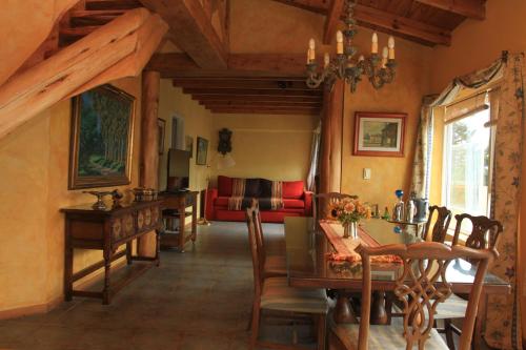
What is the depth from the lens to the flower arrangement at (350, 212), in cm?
252.3
